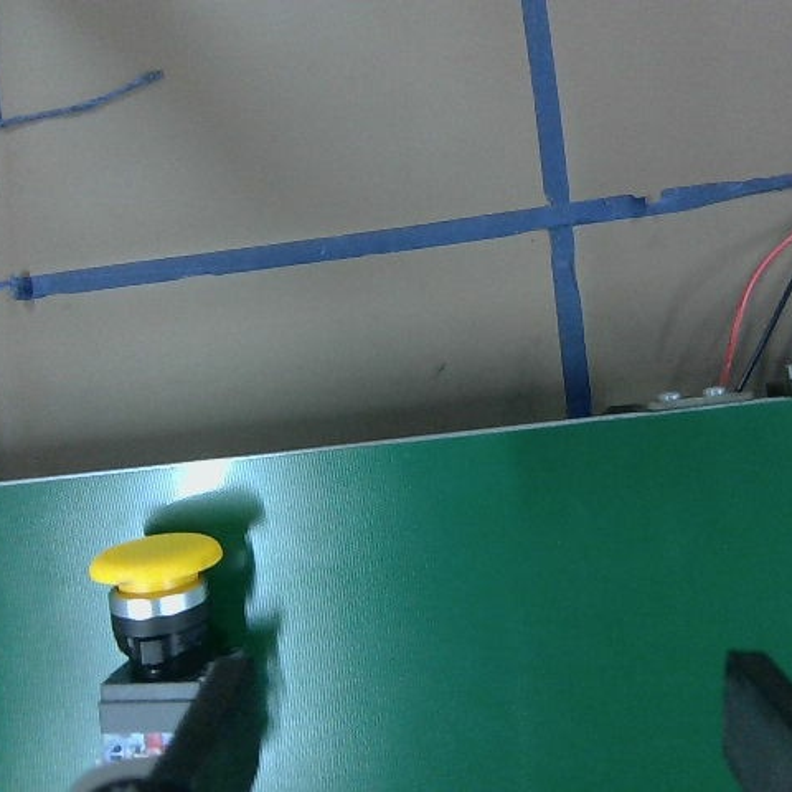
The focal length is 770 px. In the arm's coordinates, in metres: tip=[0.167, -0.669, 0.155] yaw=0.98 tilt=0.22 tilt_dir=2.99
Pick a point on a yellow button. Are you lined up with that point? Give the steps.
Yellow button: pixel (152, 565)
Spot straight below the gripper: (494, 598)
Offset right in the image ~ -0.108 m
Offset up in the image ~ 0.013 m
Image right, in the arm's axes = (cos(yaw), sin(yaw)) = (cos(0.98), sin(0.98)) = (0.557, 0.830)
Image up, in the arm's axes = (-sin(yaw), cos(yaw)) = (-0.830, 0.557)
Move = offset right * image right + offset up * image up = -0.108 * (0.557, 0.830) + 0.013 * (-0.830, 0.557) = (-0.071, -0.082) m
Target = tip + move = (0.167, -0.669) + (-0.071, -0.082) = (0.096, -0.751) m
Distance to move = sqrt((-0.071)**2 + (-0.082)**2) = 0.108 m
Lined up (within 0.02 m)? 0.108 >= 0.02, so no
